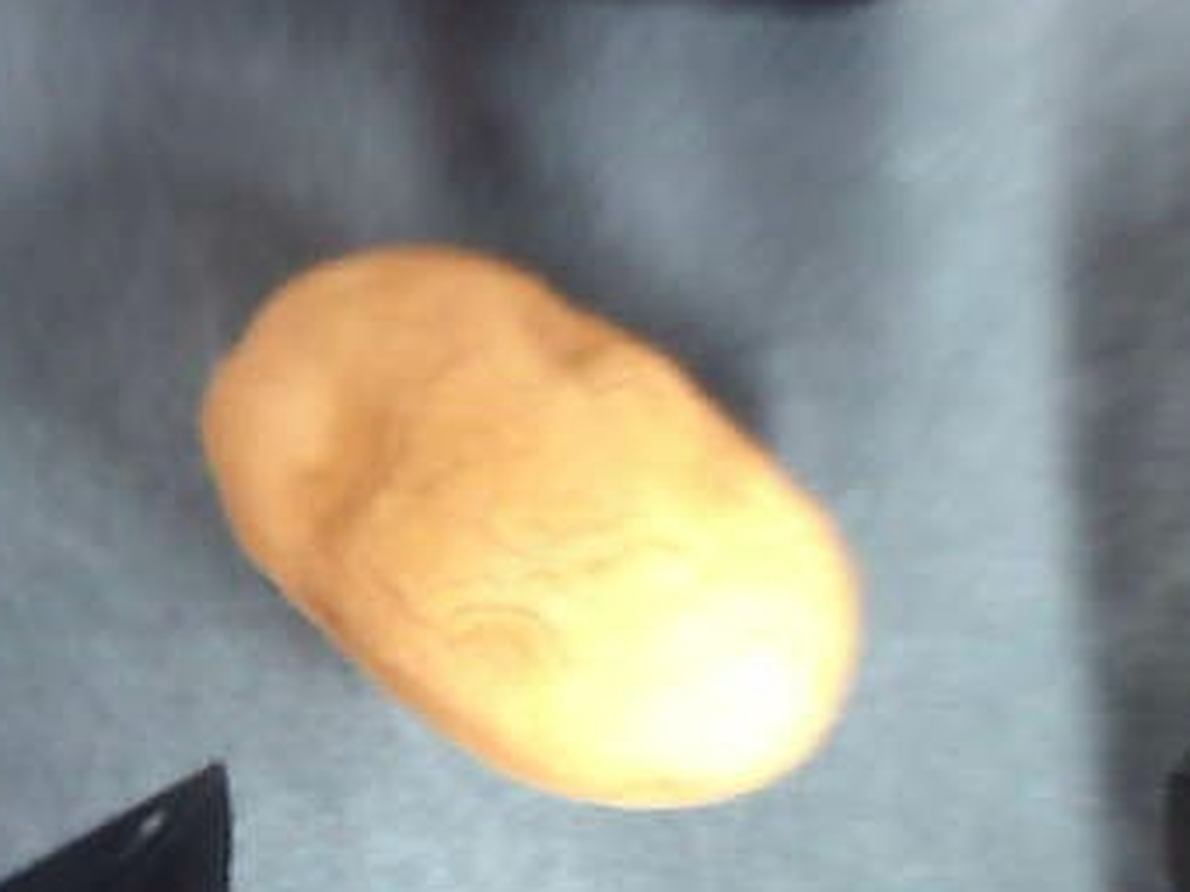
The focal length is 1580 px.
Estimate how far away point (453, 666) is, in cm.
20.5
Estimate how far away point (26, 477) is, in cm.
23.7
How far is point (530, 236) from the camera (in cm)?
26.9
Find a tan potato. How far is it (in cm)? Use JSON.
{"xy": [488, 487], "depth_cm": 20.4}
